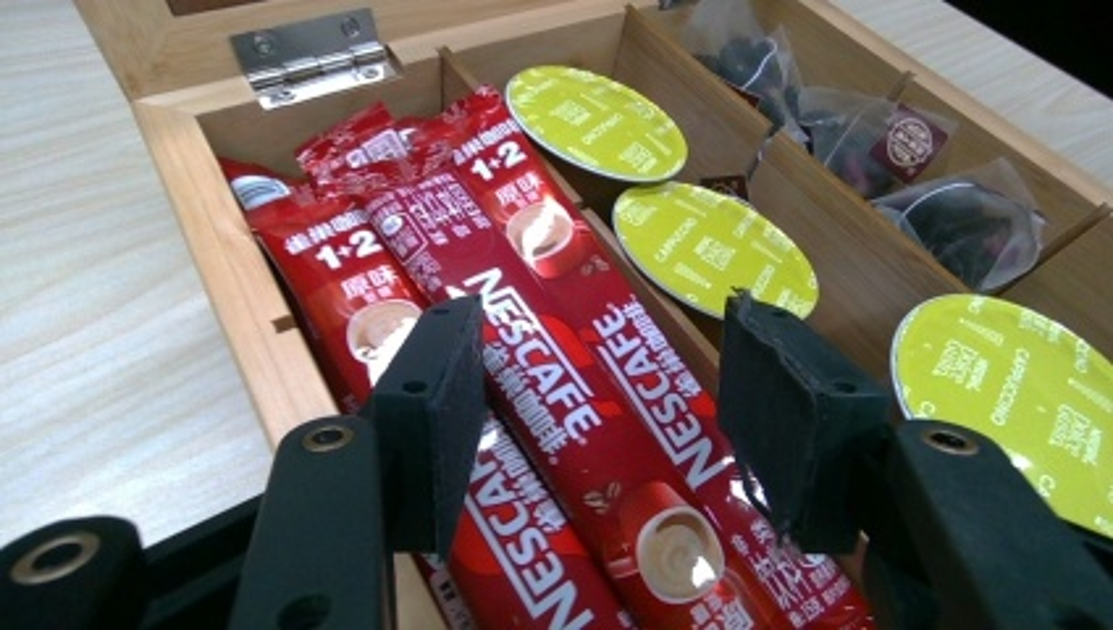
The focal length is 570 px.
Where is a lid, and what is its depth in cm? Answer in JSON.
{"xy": [998, 374], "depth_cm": 11.3}
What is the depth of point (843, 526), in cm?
7.5
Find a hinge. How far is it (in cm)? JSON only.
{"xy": [308, 59], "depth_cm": 15.5}
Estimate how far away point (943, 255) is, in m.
0.17
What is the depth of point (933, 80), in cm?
19.0
